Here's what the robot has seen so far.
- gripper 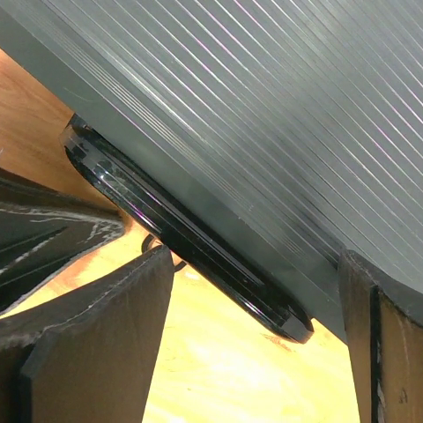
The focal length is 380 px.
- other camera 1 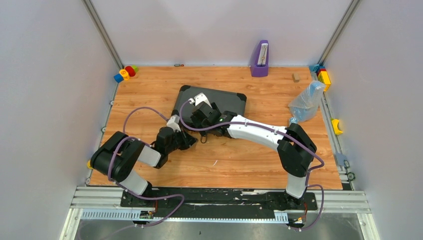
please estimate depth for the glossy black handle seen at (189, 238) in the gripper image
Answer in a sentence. Relative to the camera, the glossy black handle seen at (189, 238) in the gripper image sits at a depth of 0.144 meters.
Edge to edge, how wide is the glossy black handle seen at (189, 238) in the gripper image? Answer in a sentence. The width across the glossy black handle seen at (189, 238) in the gripper image works out to 0.015 meters.
